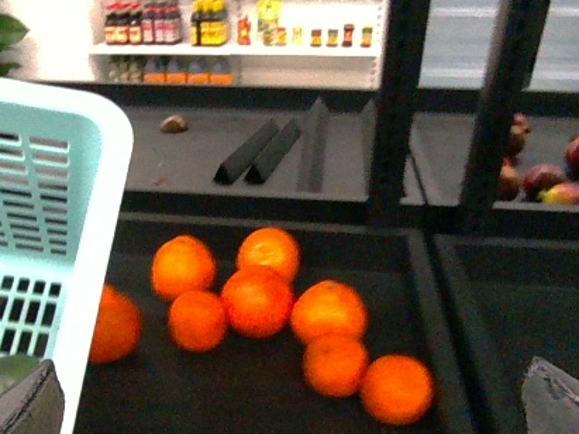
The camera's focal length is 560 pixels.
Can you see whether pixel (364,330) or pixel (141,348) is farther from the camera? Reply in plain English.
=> Probably pixel (364,330).
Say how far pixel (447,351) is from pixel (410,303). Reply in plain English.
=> Around 13.7 centimeters.
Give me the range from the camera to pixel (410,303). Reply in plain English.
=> Pixel (410,303) sits about 79.5 centimeters away.
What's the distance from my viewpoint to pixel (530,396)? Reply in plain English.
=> Somewhere near 10.0 centimeters.
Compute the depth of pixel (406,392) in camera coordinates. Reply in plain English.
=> Approximately 60.7 centimeters.
